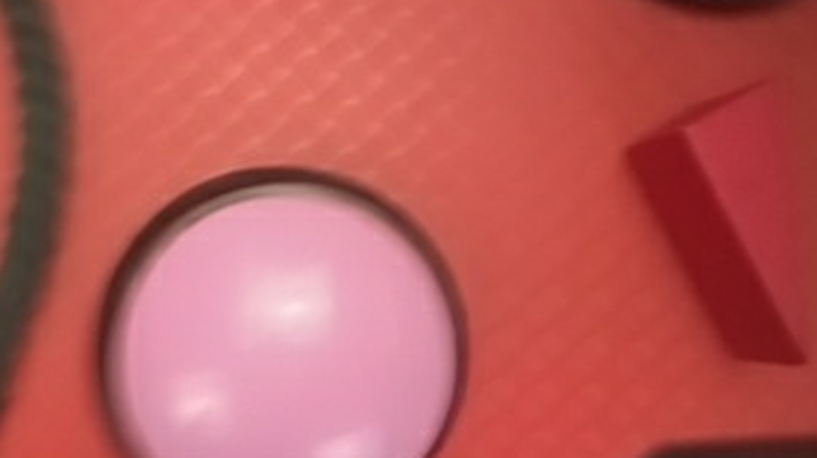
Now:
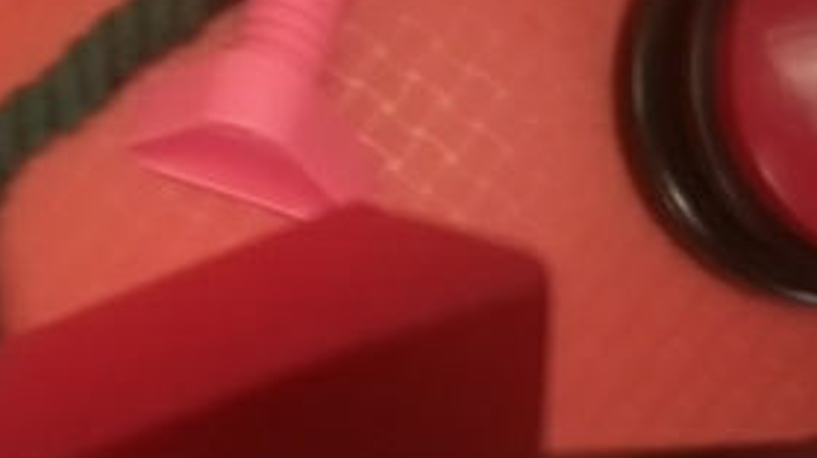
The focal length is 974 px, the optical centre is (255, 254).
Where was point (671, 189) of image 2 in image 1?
out of view
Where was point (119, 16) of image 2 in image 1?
out of view
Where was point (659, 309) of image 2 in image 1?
out of view
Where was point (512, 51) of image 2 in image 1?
out of view
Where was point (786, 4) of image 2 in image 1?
out of view
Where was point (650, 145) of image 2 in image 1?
out of view
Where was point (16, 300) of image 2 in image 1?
out of view
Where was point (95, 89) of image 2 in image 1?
out of view
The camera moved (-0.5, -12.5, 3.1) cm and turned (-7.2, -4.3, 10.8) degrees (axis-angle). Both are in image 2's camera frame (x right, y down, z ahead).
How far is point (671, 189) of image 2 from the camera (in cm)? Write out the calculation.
Match in image 1: out of view, so can't triangulate
Depth by eye ≈ 18.5 cm
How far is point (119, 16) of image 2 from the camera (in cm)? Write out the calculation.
Match in image 1: out of view, so can't triangulate
Depth by eye ≈ 19.0 cm
